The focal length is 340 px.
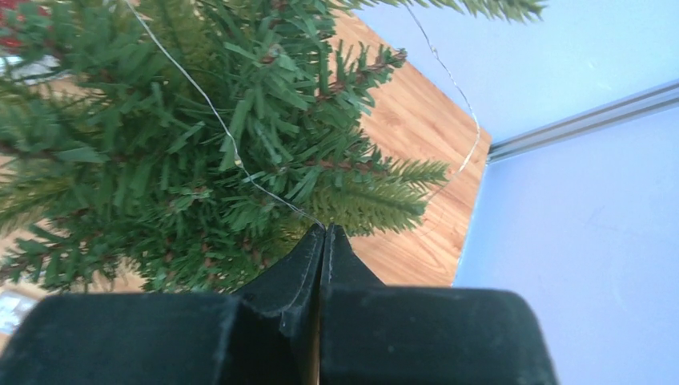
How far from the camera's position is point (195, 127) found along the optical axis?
129mm

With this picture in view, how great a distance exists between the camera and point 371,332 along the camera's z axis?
3.2 centimetres

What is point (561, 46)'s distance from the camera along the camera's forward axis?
54.8cm

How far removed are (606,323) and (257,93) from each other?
551 millimetres

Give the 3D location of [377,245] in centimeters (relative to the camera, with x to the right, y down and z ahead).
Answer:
(6.9, 9.1, 56.9)

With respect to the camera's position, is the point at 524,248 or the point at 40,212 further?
the point at 524,248

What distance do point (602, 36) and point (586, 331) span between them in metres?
0.43

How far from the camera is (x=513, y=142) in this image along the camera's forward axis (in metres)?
0.75

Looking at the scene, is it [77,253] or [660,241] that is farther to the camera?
[660,241]

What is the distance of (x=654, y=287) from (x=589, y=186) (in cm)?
19.2

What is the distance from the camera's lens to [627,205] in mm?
506

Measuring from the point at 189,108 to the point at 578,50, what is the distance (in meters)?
0.64

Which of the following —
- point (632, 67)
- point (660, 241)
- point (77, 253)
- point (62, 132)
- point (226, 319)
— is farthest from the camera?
point (632, 67)

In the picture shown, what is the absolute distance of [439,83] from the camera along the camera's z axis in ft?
2.31

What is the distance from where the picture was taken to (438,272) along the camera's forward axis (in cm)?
62.2

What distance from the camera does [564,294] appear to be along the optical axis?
1.676 ft

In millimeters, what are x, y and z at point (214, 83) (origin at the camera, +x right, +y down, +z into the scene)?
(-46, -41, 129)
